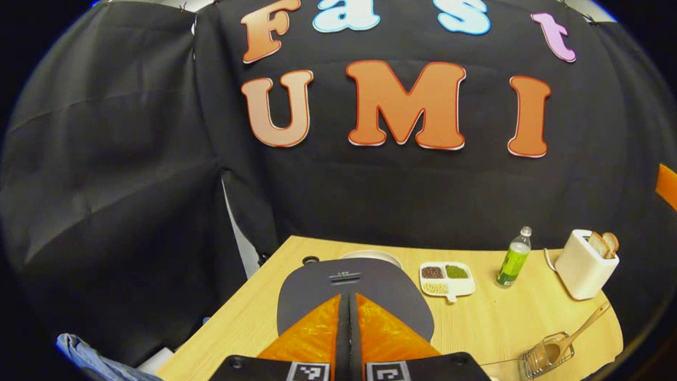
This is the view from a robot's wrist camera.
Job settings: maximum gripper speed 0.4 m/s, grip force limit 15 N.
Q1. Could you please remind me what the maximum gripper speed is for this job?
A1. The maximum gripper speed is 0.4 m/s.

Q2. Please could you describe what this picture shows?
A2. A gripper with orange fingers reaches over a light wooden table holding a bottle, a toaster with bread, a divided dish and other items, in front of a black curtain with large colourful letters.

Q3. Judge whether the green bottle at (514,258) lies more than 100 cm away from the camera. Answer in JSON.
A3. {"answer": false}

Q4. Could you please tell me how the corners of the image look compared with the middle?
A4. Dark and rounded off

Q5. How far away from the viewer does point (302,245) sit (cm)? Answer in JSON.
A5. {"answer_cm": 84.9}

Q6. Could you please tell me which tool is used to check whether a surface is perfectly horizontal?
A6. A spirit level

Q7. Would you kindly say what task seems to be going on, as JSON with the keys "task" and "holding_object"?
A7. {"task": "gripper positioned over a tabletop with food and kitchen items, possibly about to start a food preparation task", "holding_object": "unclear"}

